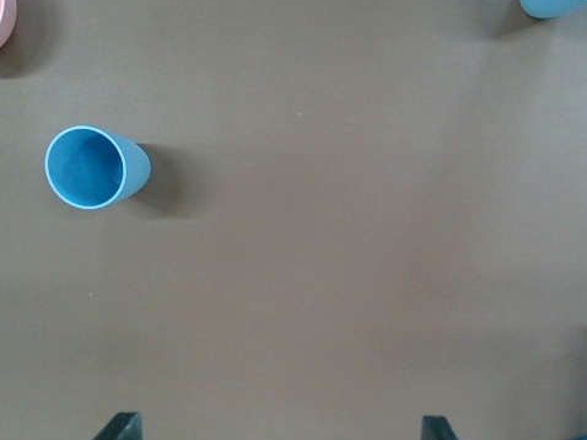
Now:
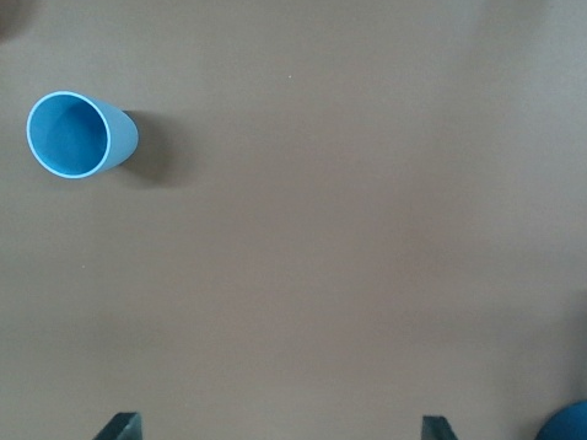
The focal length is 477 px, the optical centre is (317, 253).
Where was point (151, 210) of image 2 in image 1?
[161, 240]
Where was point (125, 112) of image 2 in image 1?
[139, 145]
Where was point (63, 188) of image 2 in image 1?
[76, 218]
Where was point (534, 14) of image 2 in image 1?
[535, 60]
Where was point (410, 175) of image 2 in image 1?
[415, 210]
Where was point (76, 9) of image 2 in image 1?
[96, 47]
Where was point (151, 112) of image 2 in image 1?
[164, 146]
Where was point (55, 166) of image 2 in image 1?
[71, 197]
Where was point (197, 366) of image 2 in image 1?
[200, 396]
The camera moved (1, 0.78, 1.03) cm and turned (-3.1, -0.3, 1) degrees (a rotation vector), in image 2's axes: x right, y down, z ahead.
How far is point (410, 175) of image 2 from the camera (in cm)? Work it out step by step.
Match in image 1: (415, 210)
Lens distortion: small
Without the rotation = (415, 210) rotated by (3.1, 0.3, -1) degrees = (417, 182)
Parallax in x = 417 - 410 = 7 px, too small to triangulate
Depth by eye ~ 54.9 cm
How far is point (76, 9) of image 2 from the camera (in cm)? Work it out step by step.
Match in image 1: (96, 47)
Lens distortion: small
Without the rotation = (96, 47) rotated by (3.1, 0.3, -1) degrees = (90, 20)
Parallax in x = 90 - 76 = 14 px
Pixels from centre = 90 - 317 = -227 px
Depth = (focal length * move right - pixels from centre * move ahead) / parallax = (477 * 1 - (-227) * 1.03) / 14 = (477 - (-233.81)) / 14 = 710.81 / 14 = 50.8 cm
